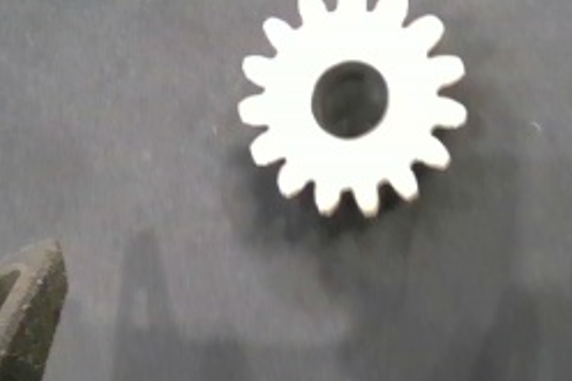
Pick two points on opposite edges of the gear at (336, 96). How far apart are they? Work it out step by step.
True size ≈ 3.6 cm
Endpoints: (262, 92), (458, 103)
Size in pixels = sqrt((458 - 262)^2 + (103 - 92)^2) = 196 px
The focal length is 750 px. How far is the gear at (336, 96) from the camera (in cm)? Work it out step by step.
Depth = focal length * true size / size in pixels = 750 * 3.6 / 196 = 13.8 cm
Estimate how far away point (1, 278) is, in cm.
11.1
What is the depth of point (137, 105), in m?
0.170
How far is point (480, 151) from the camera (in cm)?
15.9
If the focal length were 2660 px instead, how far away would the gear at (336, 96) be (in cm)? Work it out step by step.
Depth = focal length * true size / size in pixels = 2660 * 3.6 / 196 = 48.9 cm
